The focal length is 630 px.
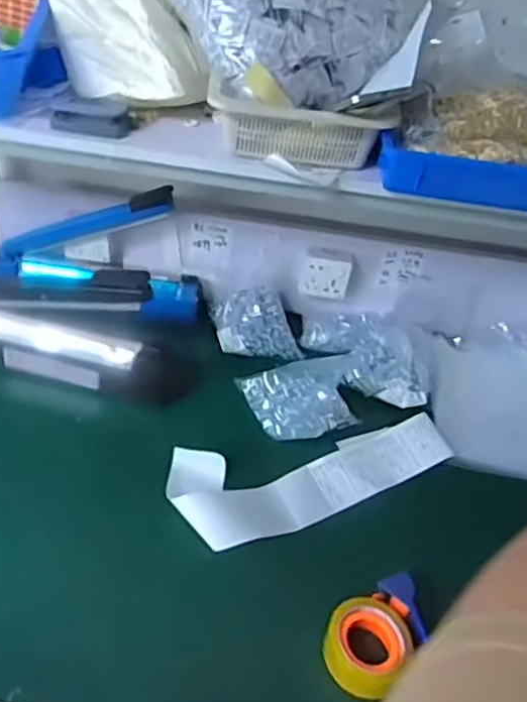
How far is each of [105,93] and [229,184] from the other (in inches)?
8.36

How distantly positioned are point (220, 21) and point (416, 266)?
579 millimetres

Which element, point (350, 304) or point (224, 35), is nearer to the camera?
point (224, 35)

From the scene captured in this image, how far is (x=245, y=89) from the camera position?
0.762m

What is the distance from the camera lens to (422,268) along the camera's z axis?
116.0 centimetres

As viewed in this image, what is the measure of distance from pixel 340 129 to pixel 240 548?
57.8 cm

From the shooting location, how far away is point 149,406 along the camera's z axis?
3.379ft

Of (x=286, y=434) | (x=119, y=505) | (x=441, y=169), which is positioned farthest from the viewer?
(x=286, y=434)

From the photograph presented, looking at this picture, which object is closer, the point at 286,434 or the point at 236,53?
the point at 236,53

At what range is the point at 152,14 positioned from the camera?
79.4 centimetres

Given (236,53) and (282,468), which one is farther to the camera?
(282,468)

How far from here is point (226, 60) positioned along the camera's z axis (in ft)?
2.506

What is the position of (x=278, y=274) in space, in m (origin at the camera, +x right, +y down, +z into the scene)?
(0.025, -0.145, 1.184)

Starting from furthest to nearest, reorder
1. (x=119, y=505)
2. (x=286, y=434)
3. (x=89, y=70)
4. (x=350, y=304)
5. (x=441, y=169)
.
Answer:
(x=350, y=304)
(x=286, y=434)
(x=119, y=505)
(x=89, y=70)
(x=441, y=169)

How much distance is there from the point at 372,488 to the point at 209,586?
287mm

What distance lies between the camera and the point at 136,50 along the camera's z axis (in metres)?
0.810

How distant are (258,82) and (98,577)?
0.703 m

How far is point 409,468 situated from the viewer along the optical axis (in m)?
1.036

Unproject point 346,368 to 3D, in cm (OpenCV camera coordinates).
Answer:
(14.0, 2.7, 111.3)

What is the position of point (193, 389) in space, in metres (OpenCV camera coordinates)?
(-0.120, 0.062, 1.063)

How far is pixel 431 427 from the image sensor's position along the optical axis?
1071 millimetres

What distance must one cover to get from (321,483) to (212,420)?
0.638ft

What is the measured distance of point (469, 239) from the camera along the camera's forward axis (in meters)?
1.095
